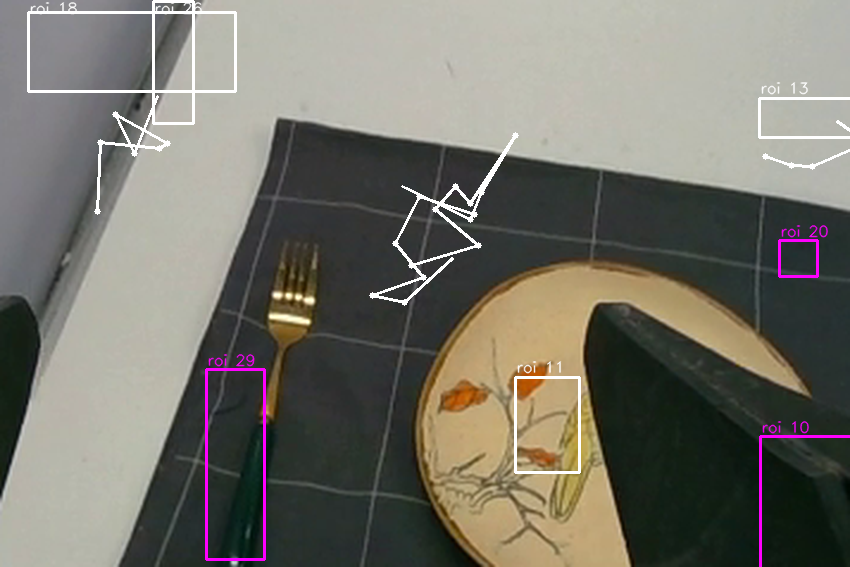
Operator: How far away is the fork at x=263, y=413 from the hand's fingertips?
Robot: About 353 millimetres.
